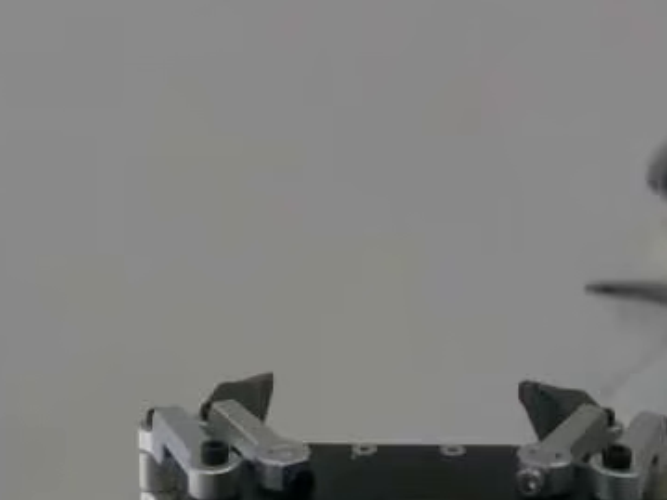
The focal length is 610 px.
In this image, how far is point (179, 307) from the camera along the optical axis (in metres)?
0.676

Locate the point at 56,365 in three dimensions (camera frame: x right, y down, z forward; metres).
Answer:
(-0.300, 0.125, 0.680)

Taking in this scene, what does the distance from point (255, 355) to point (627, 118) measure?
19.31 inches

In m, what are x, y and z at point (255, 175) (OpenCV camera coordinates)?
(-0.084, -0.081, 0.670)

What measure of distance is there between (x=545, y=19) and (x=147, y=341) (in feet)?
1.839

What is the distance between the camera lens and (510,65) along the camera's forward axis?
0.661 m

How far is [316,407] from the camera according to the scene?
2.236 ft

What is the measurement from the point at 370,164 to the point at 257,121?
13.2cm

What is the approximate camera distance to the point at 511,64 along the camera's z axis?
66.1 cm

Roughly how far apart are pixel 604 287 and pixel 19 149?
2.174 feet

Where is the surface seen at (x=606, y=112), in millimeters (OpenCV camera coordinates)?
(305, -153, 663)

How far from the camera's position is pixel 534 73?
26.04 inches

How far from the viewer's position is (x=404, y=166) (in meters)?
0.668

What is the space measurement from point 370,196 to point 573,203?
22.8 centimetres

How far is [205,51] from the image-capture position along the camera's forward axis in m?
0.667

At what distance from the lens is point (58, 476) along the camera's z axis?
68.6 cm

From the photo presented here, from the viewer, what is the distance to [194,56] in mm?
667

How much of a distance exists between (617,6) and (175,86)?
49.4 centimetres
